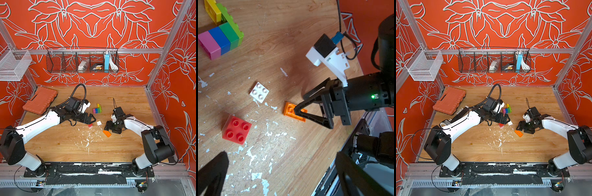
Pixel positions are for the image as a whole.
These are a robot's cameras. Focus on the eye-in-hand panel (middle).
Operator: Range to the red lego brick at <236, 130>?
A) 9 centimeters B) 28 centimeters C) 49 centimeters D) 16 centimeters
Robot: D
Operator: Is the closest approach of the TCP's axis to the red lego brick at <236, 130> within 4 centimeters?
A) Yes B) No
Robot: B
